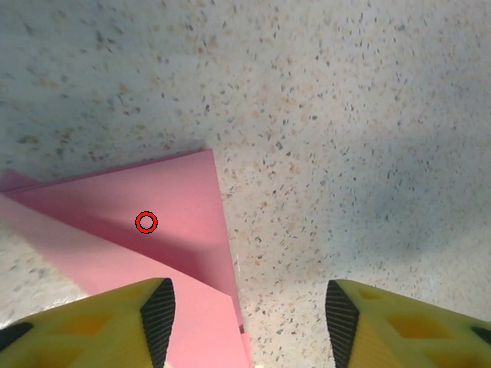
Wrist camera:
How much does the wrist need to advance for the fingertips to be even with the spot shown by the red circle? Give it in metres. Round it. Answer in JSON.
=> {"estimate_m": 0.04}
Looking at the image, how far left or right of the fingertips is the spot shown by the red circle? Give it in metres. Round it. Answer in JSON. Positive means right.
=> {"right_m": -0.05}
